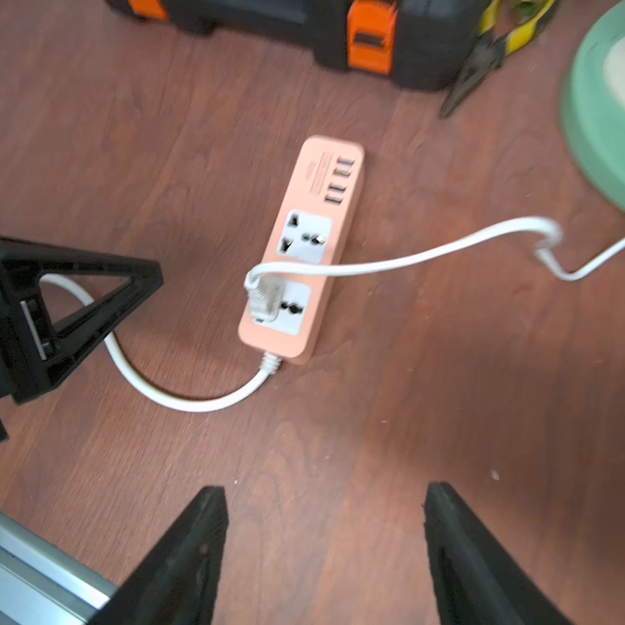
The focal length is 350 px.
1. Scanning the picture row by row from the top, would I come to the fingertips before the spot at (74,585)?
Yes.
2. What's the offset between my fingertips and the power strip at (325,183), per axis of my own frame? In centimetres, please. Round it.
Left 1 cm, then up 5 cm, then forward 21 cm.
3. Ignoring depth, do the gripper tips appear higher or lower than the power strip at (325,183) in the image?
Lower.
